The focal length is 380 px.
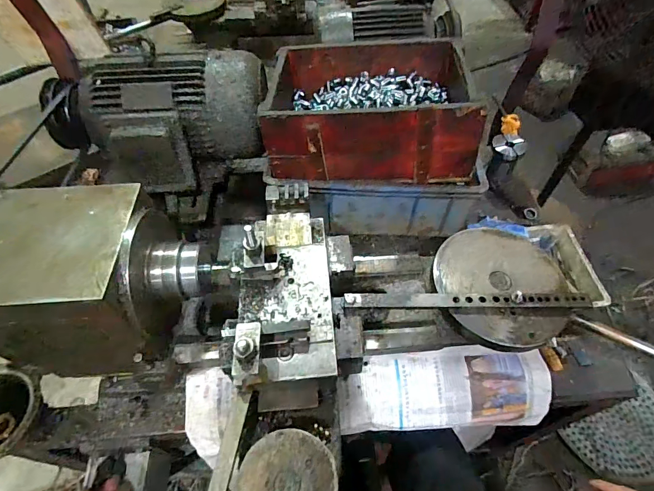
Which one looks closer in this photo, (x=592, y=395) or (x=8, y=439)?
(x=8, y=439)

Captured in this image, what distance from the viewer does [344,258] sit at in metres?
0.58

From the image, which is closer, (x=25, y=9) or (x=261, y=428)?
(x=261, y=428)

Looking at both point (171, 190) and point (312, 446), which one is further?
point (171, 190)

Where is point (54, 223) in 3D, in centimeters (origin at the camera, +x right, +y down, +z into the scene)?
(-30.4, -2.5, 42.7)

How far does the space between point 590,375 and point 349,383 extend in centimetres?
39.6

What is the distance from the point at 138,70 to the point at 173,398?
54.4 centimetres

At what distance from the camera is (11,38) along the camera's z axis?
2.541ft

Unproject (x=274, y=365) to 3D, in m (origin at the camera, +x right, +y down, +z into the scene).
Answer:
(-0.057, 0.131, 0.421)

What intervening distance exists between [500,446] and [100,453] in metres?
1.10

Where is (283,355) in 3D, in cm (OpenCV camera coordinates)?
(-4.9, 12.4, 43.4)

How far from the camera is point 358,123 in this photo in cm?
59.5

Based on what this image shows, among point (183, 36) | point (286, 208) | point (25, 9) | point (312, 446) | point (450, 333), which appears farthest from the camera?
point (183, 36)

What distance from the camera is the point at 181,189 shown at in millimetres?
650

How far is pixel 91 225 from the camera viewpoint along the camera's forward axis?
426 millimetres

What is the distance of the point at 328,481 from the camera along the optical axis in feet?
1.26

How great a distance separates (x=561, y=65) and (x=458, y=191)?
6.748 feet

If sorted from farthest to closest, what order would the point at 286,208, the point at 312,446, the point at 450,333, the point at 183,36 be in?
the point at 183,36 → the point at 286,208 → the point at 450,333 → the point at 312,446

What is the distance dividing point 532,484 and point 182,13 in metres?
1.75

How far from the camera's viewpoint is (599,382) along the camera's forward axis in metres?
0.62

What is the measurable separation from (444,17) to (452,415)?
2.861 feet

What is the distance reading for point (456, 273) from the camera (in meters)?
0.55

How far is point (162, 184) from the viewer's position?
2.086 ft
